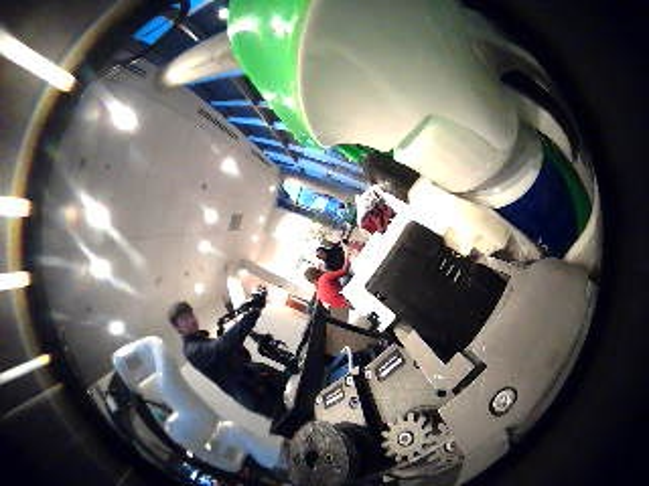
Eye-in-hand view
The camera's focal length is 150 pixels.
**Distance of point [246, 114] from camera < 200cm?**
no

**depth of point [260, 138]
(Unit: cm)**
389.3cm

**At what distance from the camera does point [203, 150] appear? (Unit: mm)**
2579mm

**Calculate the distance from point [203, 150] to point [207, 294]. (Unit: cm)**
419.7cm

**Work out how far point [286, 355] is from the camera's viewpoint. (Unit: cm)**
95.6cm

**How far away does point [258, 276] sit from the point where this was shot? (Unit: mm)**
5799mm

